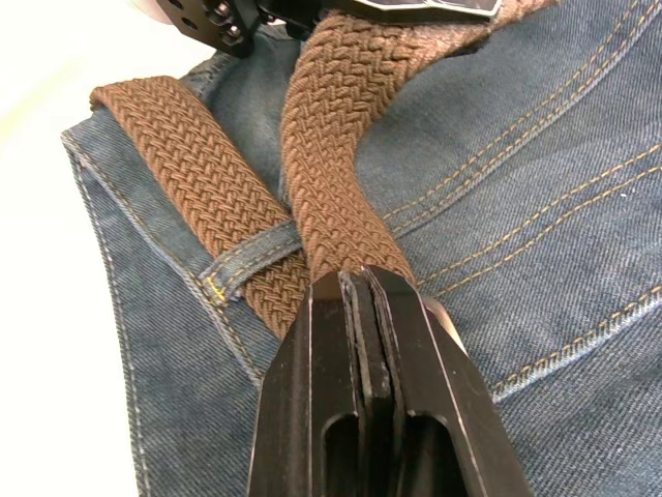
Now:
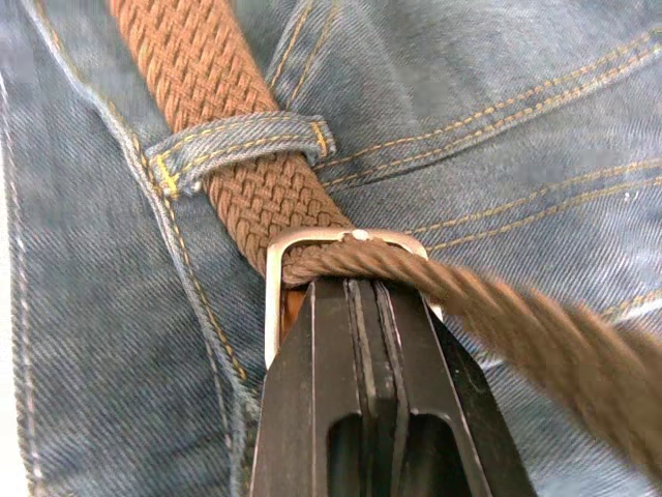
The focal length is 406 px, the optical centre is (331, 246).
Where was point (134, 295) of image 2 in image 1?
[212, 387]
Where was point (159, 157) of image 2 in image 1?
[209, 279]
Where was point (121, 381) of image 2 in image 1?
[208, 456]
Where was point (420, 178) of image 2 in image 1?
[420, 234]
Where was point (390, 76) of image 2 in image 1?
[376, 162]
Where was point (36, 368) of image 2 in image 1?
[148, 454]
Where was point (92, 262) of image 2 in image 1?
[180, 369]
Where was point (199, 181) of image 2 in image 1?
[238, 290]
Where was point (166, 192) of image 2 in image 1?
[218, 303]
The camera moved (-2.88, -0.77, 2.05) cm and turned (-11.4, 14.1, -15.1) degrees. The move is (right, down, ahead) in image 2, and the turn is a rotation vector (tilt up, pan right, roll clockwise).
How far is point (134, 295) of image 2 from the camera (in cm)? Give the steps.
In image 1: (212, 387)
Lens distortion: small
Corrected for the turn = (212, 387) rotated by (11.4, -14.1, 15.1) degrees = (75, 261)
Disparity in x = 75 - 134 = -59 px
Pixels from centre = 75 - 331 = -256 px
Depth = (focal length * move right - pixels from centre * move ahead) / disparity = (406 * (-2.88) - (-256) * 2.05) / (-59) = (-1169.28 - (-524.8)) / (-59) = -644.48 / (-59) = 10.9 cm
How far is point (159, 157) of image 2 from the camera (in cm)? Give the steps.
In image 1: (209, 279)
Lens distortion: small
Corrected for the turn = (209, 279) rotated by (11.4, -14.1, 15.1) degrees = (93, 146)
Disparity in x = 93 - 159 = -66 px
Pixels from centre = 93 - 331 = -238 px
Depth = (focal length * move right - pixels from centre * move ahead) / disparity = (406 * (-2.88) - (-238) * 2.05) / (-66) = (-1169.28 - (-487.9)) / (-66) = -681.38 / (-66) = 10.3 cm
